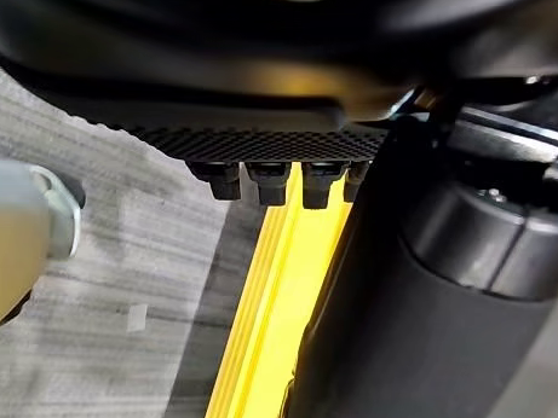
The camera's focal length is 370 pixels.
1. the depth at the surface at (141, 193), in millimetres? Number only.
557
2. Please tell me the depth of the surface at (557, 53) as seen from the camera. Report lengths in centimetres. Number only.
5
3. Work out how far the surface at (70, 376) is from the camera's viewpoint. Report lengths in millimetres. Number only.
511
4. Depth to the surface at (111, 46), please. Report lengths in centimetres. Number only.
5
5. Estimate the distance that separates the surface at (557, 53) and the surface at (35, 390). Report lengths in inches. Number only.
25
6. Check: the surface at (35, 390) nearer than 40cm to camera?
no
